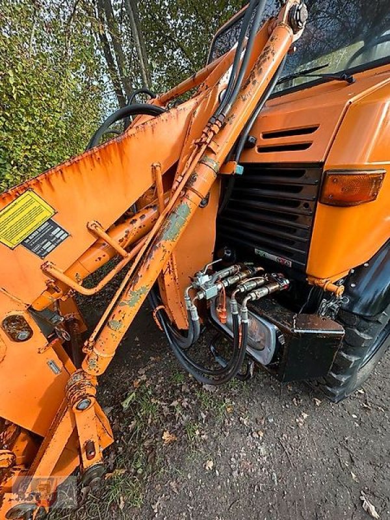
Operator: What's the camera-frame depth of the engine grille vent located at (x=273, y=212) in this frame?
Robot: Somewhere near 4.4 feet.
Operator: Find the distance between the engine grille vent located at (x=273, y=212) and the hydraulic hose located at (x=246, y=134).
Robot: 1.1 feet
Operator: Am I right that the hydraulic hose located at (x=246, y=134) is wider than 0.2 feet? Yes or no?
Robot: no
